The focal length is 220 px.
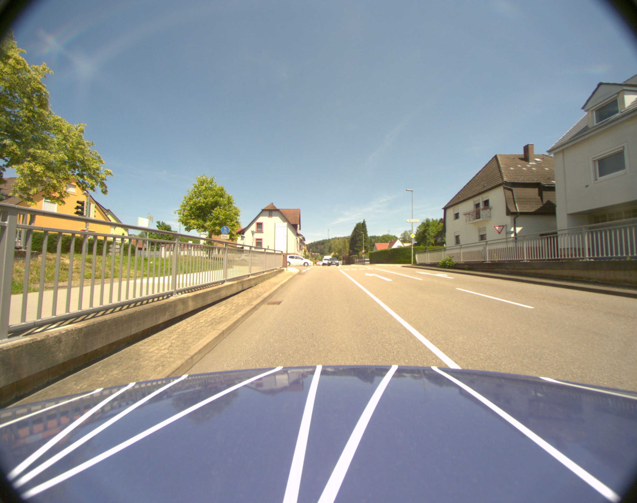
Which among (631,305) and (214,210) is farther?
(214,210)

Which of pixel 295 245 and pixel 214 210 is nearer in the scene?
pixel 214 210

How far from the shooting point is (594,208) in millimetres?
12902

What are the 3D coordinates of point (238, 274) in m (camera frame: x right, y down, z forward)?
(-2.94, 0.75, 8.06)

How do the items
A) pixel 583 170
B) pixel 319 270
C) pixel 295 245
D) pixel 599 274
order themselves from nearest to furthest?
pixel 599 274, pixel 583 170, pixel 319 270, pixel 295 245

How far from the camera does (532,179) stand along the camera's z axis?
18963mm

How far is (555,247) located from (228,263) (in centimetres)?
2342

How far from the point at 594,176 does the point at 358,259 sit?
50.5m

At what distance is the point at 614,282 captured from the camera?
7.43m

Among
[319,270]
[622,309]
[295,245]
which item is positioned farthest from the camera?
[295,245]

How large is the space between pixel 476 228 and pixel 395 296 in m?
19.5

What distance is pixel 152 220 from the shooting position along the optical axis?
1763 centimetres

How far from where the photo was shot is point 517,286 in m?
9.21

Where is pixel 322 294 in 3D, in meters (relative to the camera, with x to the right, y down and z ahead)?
(0.11, 1.58, 8.81)

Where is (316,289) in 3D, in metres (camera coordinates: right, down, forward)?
(-0.13, 1.59, 9.99)

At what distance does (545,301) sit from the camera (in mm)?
6637

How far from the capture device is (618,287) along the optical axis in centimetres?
734

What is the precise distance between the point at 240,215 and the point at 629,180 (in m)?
26.4

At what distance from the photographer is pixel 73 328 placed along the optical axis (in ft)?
8.75

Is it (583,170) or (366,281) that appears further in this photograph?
(583,170)

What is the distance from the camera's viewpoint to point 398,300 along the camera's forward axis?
24.0ft

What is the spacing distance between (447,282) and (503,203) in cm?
1327

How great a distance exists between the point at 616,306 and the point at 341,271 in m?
15.3
